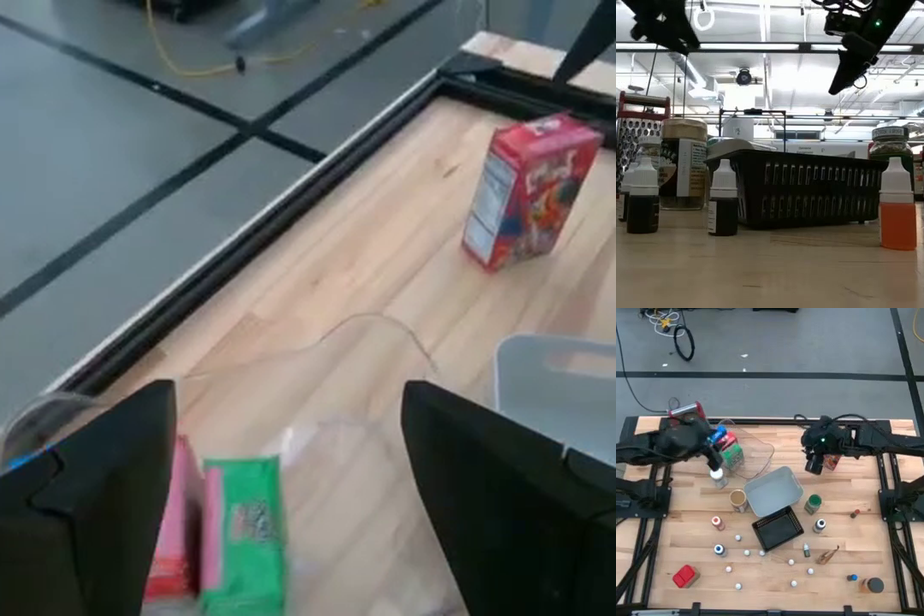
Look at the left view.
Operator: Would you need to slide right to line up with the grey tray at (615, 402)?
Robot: Yes
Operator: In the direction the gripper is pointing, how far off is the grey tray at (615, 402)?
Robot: 23.6 cm from the fingertips.
